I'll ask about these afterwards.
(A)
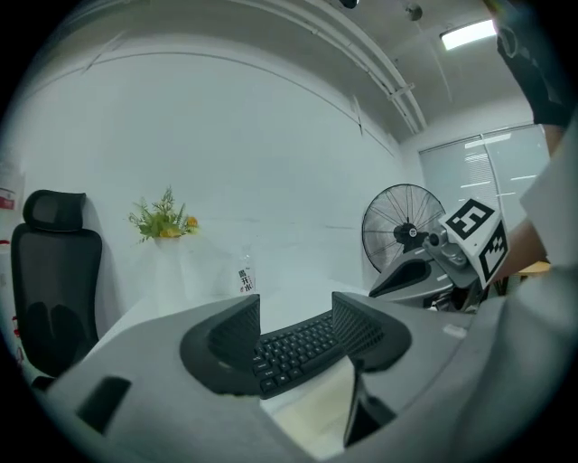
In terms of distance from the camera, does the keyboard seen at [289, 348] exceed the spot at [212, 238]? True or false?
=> False.
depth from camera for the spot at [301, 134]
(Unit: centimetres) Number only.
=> 72.2
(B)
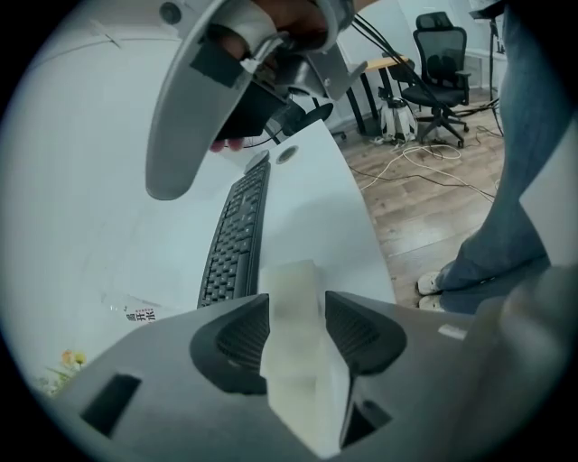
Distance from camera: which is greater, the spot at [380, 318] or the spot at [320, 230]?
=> spot at [320, 230]
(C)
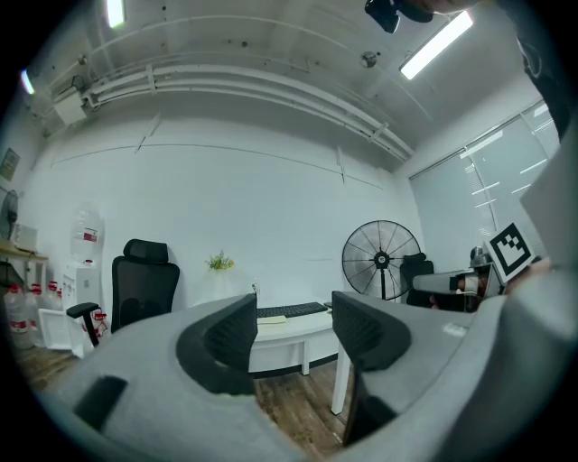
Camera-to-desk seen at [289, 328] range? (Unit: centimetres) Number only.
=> 51.0
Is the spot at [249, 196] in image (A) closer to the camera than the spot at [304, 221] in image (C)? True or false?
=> True.
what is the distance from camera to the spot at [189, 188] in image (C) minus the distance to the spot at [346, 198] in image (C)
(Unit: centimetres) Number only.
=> -57.5
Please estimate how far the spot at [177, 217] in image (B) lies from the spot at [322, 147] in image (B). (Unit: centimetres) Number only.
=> 57.9
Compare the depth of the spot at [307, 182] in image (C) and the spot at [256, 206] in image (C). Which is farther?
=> spot at [307, 182] in image (C)
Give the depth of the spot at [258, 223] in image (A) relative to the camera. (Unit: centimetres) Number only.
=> 58.5
